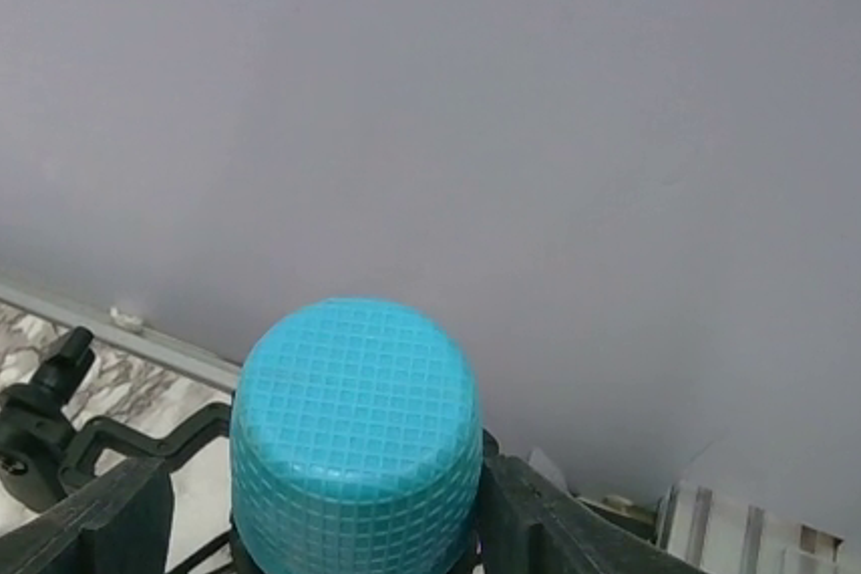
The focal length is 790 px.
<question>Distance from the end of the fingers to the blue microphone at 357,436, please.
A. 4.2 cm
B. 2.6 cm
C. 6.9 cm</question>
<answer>B</answer>
